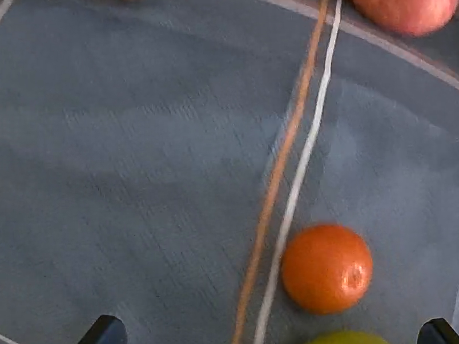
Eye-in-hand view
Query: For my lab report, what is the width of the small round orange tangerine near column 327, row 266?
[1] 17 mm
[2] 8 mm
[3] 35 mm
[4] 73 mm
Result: 3
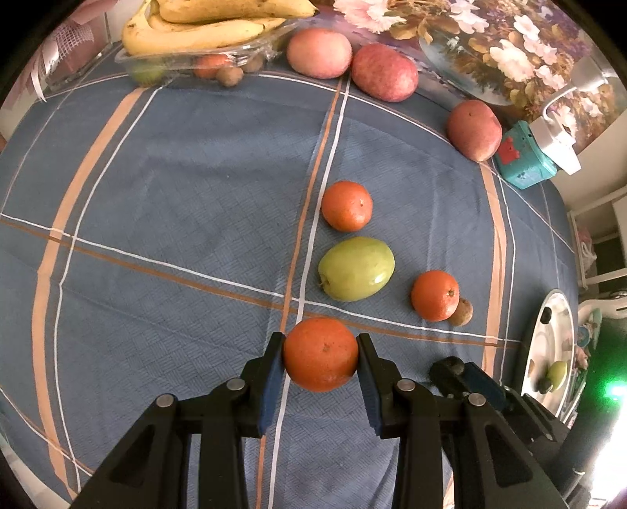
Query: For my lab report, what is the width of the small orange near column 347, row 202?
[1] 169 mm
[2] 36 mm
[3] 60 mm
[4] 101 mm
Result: 2
